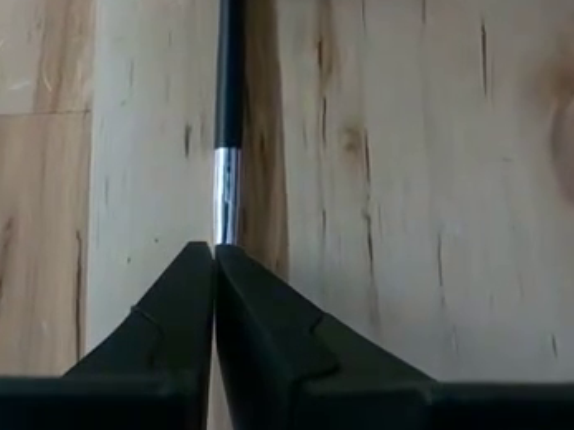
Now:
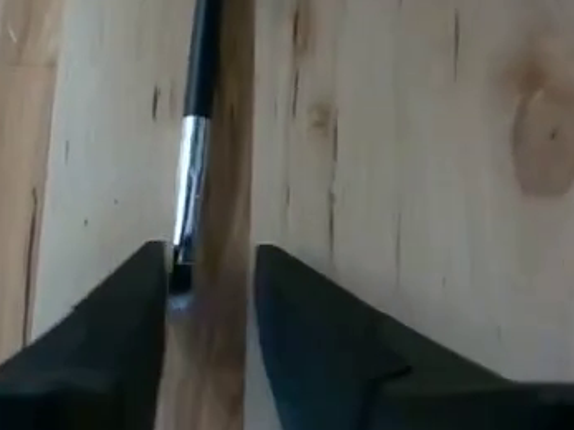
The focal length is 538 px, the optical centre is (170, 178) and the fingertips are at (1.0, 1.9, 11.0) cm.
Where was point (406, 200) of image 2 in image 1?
[444, 217]
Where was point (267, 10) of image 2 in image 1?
[290, 39]
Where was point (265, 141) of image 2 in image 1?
[297, 168]
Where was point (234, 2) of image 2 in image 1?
[256, 33]
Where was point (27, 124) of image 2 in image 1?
[67, 169]
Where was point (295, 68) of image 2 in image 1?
[322, 95]
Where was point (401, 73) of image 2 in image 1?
[429, 89]
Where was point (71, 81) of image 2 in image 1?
[106, 125]
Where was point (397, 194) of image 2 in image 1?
[435, 211]
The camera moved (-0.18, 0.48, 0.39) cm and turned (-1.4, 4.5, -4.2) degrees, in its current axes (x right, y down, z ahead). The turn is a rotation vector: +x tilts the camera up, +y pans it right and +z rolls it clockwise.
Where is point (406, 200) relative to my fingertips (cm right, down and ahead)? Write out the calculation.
Match in image 1: (444, 217)
Lens distortion: small
With the camera's turn undone = (444, 217) rotated by (1.4, -4.5, 4.2) degrees = (389, 220)
Shift in y = 220 - 200 = 20 px
Pixels from centre = 220 - 178 = 42 px
Depth = (focal length · move down - pixels from centre · move ahead) / shift = (538 · 0.48 - 42 · 0.39) / 20 = (258.24 - 16.38) / 20 = 241.86 / 20 = 12.1 cm
Right of the camera = (x - centre x) · depth / focal length = (406 - 170) · 12.1 / 538 = 5.3 cm
Down from the camera = (y - centre y) · depth / focal length = (200 - 178) · 12.1 / 538 = 0.5 cm
Offset = (right, down, depth) - fingertips = (5.3, 0.5, 12.1) - (1.0, 1.9, 11.0) = (4.3, -1.4, 1.1) cm
Is that point where the fingertips would close? no
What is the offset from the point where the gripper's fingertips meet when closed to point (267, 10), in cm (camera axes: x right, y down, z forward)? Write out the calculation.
Match in image 1: (290, 39)
Lens distortion: small
With the camera's turn undone = (290, 39) rotated by (1.4, -4.5, 4.2) degrees = (257, 35)
Shift in y = 35 - 10 = 25 px
Pixels from centre = 35 - 178 = -143 px
Depth = (focal length · move down - pixels from centre · move ahead) / shift = (538 · 0.48 - (-143) · 0.39) / 25 = (258.24 - (-55.77)) / 25 = 314.01 / 25 = 12.6 cm
Right of the camera = (x - centre x) · depth / focal length = (267 - 170) · 12.6 / 538 = 2.3 cm
Down from the camera = (y - centre y) · depth / focal length = (10 - 178) · 12.6 / 538 = -3.9 cm
Offset = (right, down, depth) - fingertips = (2.3, -3.9, 12.6) - (1.0, 1.9, 11.0) = (1.3, -5.8, 1.6) cm
Is that point where the fingertips would close? no
